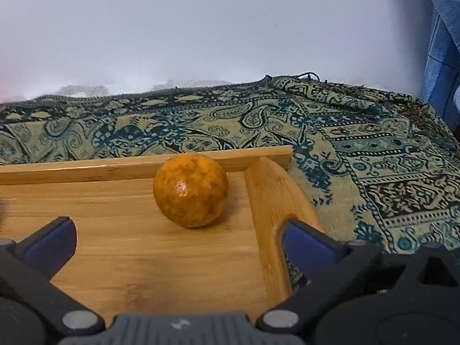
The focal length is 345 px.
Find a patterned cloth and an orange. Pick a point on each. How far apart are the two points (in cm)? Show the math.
Patterned cloth: pixel (393, 176), depth ≈ 27.7 cm
Orange: pixel (190, 190), depth ≈ 21.9 cm
Gap across the image ≈ 19.2 cm
Depth gap = 27.7 − 21.9 = 5.8 cm
Distance = √(gap across the image² + depth gap²) = √(19.2² + 5.8²) = 20.1 cm
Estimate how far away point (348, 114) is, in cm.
38.5
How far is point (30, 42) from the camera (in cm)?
53.8
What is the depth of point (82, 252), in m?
0.23
